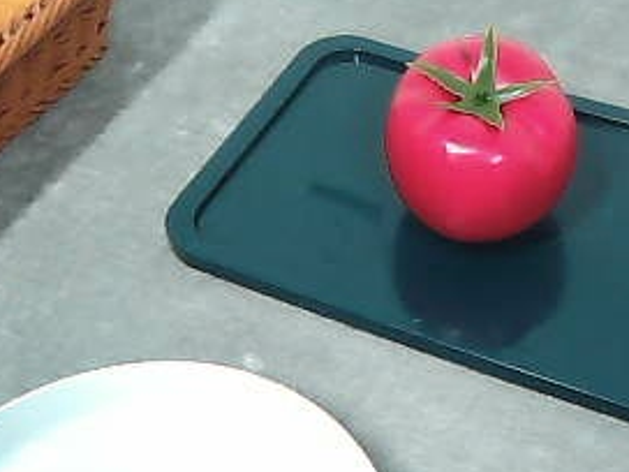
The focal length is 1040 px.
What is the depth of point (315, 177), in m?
0.478
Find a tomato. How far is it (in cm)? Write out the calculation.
Position in the image: (479, 121)
Edge pixels: (433, 47), (524, 229)
Span in the image = √((524 − 433)² + (229 − 47)²) = 203 px
Physical span ≈ 8.1 cm
Distance from the camera = focal length × physical span / span in the image = 1040 × 8.1 / 203 = 41.5 cm
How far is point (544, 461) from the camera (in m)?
0.388
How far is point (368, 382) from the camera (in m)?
0.413
